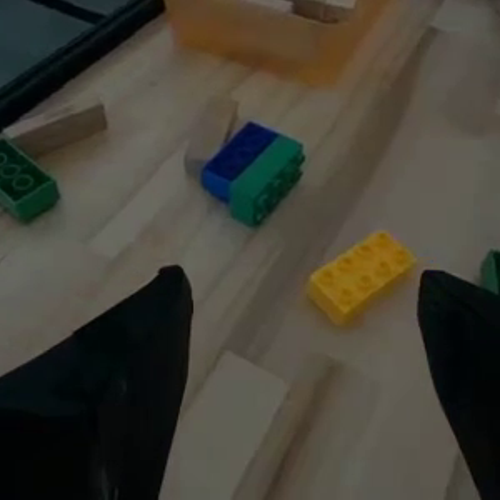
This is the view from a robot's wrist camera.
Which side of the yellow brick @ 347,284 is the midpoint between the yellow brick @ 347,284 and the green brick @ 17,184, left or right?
Left

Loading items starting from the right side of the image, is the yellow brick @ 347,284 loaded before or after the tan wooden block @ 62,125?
Before

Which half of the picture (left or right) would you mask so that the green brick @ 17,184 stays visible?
Right

